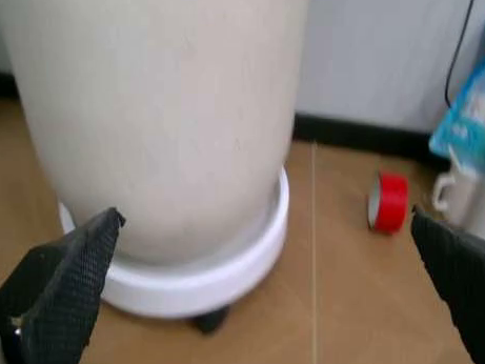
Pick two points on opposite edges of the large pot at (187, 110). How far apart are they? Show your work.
Physical size ≈ 35.4 cm
Endpoints: (25, 110), (292, 110)
Apparent size = 292 − 25 = 267 px
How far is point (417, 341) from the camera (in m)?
0.538
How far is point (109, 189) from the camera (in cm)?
42.3
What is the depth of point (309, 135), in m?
0.907
